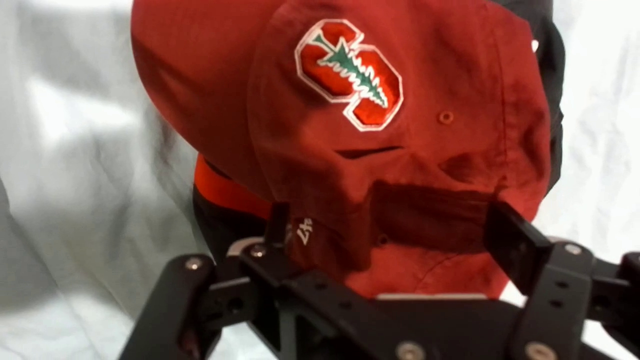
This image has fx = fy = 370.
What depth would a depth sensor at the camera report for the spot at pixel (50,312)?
264 millimetres
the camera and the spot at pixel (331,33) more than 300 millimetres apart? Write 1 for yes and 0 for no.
0
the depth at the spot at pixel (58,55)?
231 millimetres
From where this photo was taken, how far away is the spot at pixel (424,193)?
167 millimetres
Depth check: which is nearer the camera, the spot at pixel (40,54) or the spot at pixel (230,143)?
the spot at pixel (230,143)
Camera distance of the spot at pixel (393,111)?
159 millimetres
